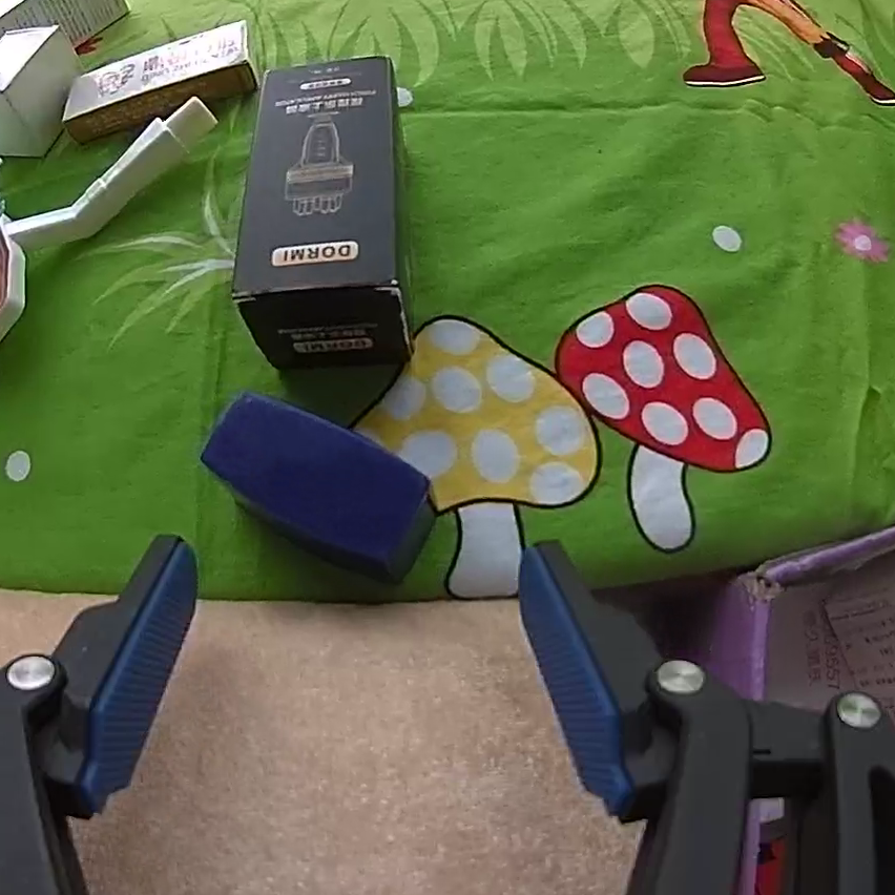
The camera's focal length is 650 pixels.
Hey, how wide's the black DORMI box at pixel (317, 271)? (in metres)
Probably around 0.038 m.
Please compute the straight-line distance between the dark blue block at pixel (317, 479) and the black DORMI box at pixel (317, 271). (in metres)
~0.046 m
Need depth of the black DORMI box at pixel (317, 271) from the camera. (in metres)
0.142 m, roughly.
